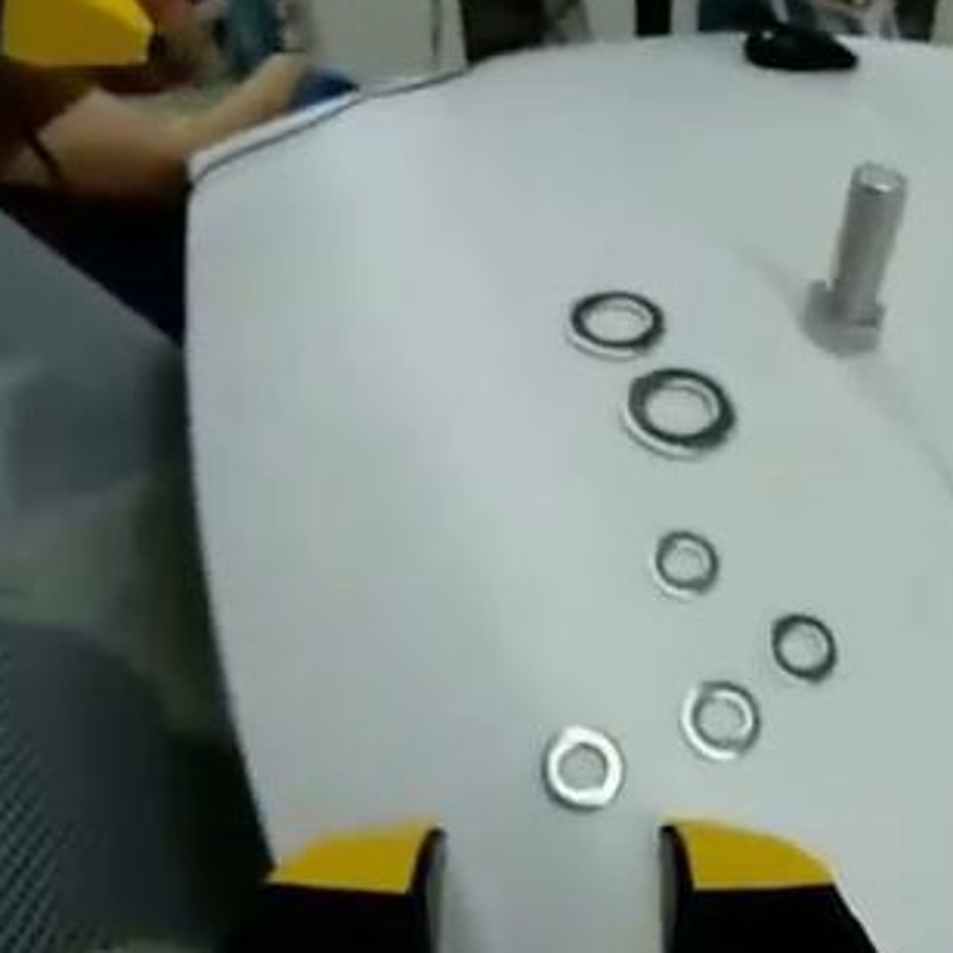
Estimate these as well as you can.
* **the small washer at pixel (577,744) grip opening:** 18 mm
